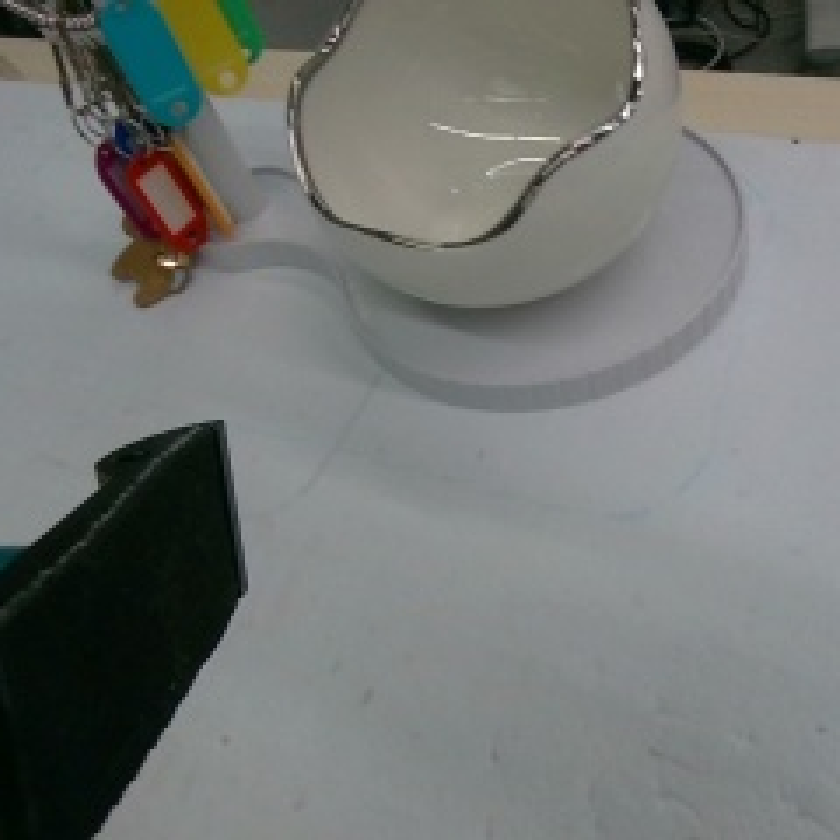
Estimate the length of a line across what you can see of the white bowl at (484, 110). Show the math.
True size ≈ 12.8 cm
Opposite edges: (295, 154), (673, 154)
Size in pixels = 673 - 295 = 378 px
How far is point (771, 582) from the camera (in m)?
0.22
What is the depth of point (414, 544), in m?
0.25
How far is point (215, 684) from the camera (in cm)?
23.6
